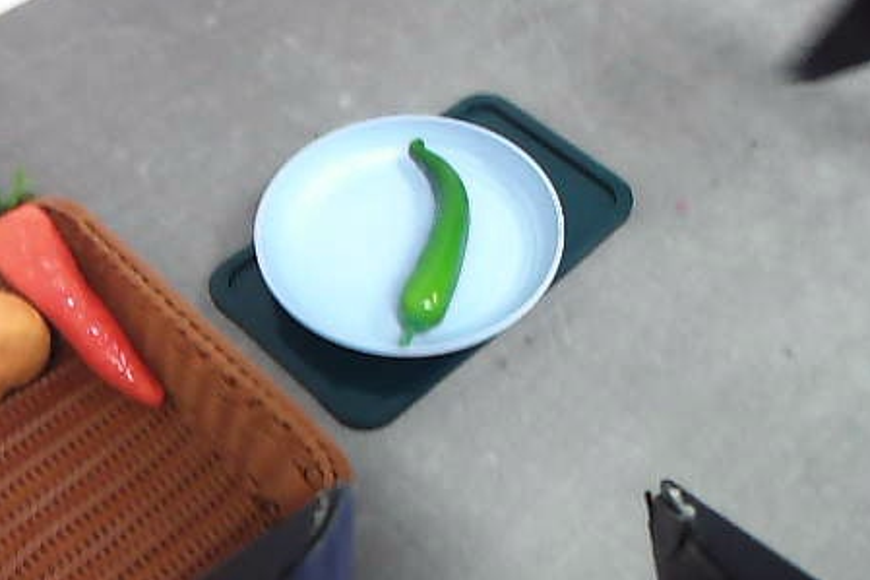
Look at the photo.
### Does the hand show up to the right of the wicker basket at pixel column 45, row 516 in the frame? Write 1 for yes and 0 for no.
1

### Compared with the wicker basket at pixel column 45, row 516, is the green pepper at pixel column 427, row 293 further right or left in the photo?
right

### Picture-wise, does getting the green pepper at pixel column 427, row 293 to the wicker basket at pixel column 45, row 516 require moving it down or up?
down

### With the black tray at pixel column 367, row 390 as the goal, is the required motion of the wicker basket at pixel column 45, row 516 to the left or to the right in the image?
right

### For the wicker basket at pixel column 45, row 516 to reach the black tray at pixel column 367, row 390, which vertical direction in the image does it need to move?
up

